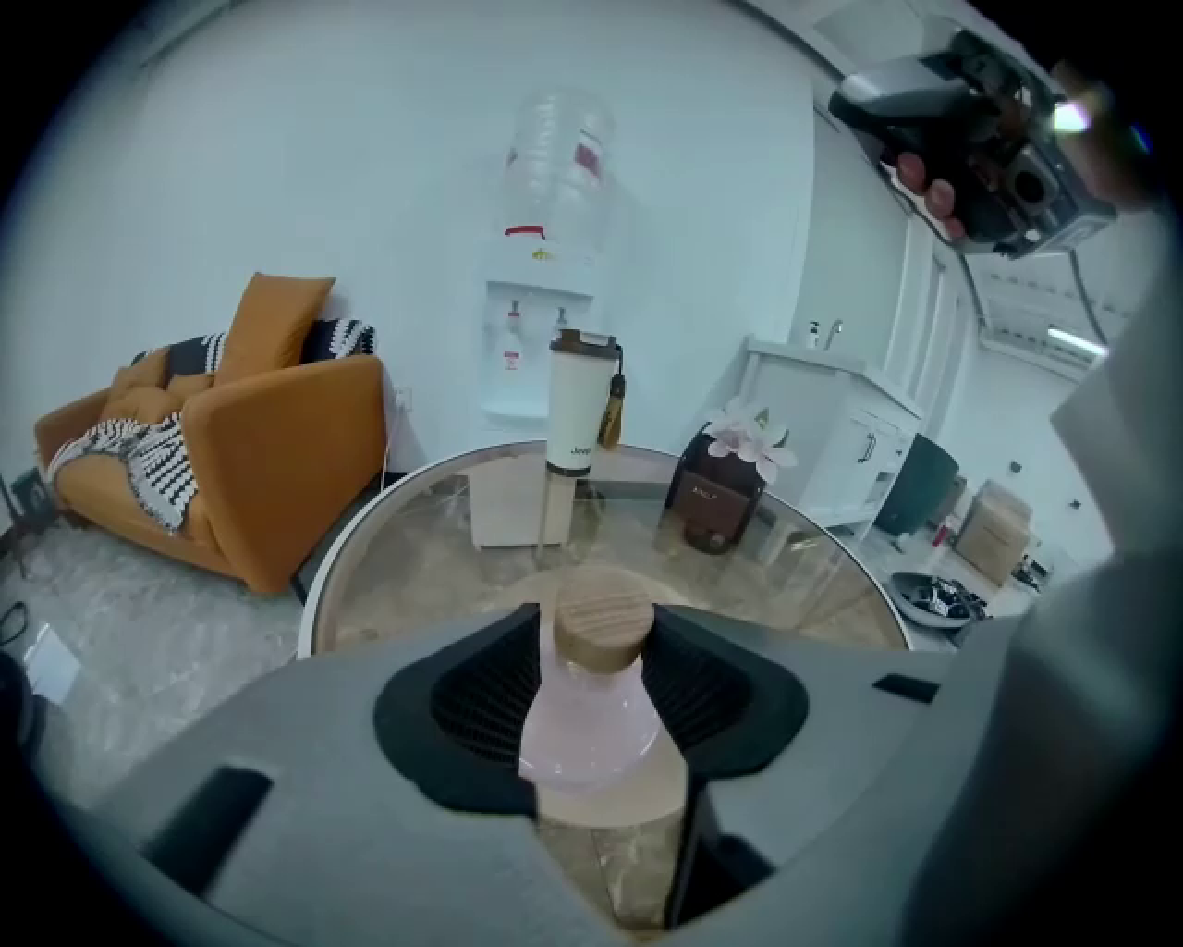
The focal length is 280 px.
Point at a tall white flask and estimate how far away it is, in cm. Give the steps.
Location: (579, 417)
Edges: (583, 476), (586, 334)
Size in the image = sqrt((586 - 583)^2 + (476 - 334)^2) = 142 px
Physical size: about 19.0 cm
Depth = focal length * physical size / size in the image = 280 * 19.0 / 142 = 37.5 cm
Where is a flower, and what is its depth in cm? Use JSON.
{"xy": [747, 444], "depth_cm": 27.4}
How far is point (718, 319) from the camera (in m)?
0.99
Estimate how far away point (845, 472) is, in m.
0.86
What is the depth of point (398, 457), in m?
0.95
